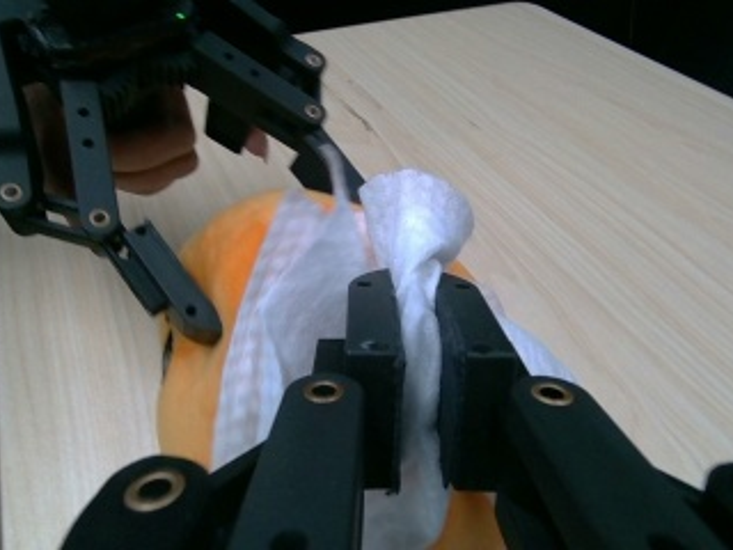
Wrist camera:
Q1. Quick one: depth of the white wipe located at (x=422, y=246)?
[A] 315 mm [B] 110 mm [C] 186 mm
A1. [B] 110 mm

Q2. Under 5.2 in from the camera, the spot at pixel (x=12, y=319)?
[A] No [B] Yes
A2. [A] No

